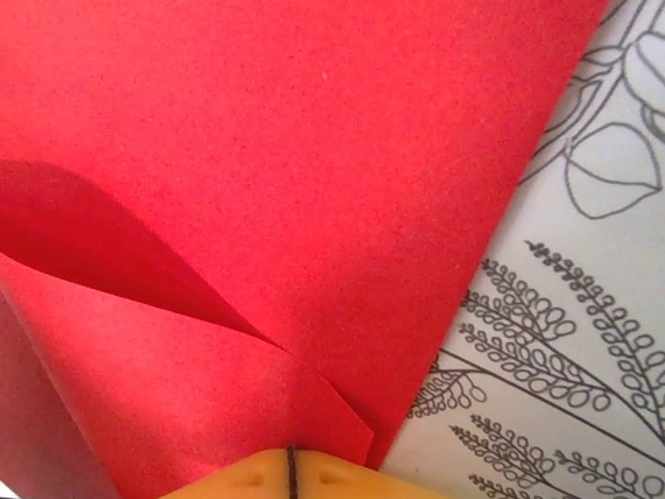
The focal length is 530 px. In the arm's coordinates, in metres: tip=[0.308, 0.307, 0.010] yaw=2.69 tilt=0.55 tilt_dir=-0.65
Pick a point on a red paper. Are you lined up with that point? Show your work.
Red paper: at (239, 161)
Spot straight below the gripper: (295, 472)
Offset right in the picture: about -0.007 m
Offset up in the picture: about 0.053 m
Picture right, in the arm's axes = (cos(yaw), sin(yaw)) = (cos(2.69), sin(2.69)) = (-0.900, 0.436)
Picture up, in the arm's axes = (-sin(yaw), cos(yaw)) = (-0.436, -0.900)
Move = offset right * picture right + offset up * picture up = -0.007 * (-0.900, 0.436) + 0.053 * (-0.436, -0.900) = (-0.017, -0.051) m
Goal = tip + move = (0.308, 0.307) + (-0.017, -0.051) = (0.291, 0.256) m
Length of the move = sqrt((-0.017)^2 + (-0.051)^2) = 0.054 m
Lined up (within 0.02 m)? 0.054 >= 0.02, so no
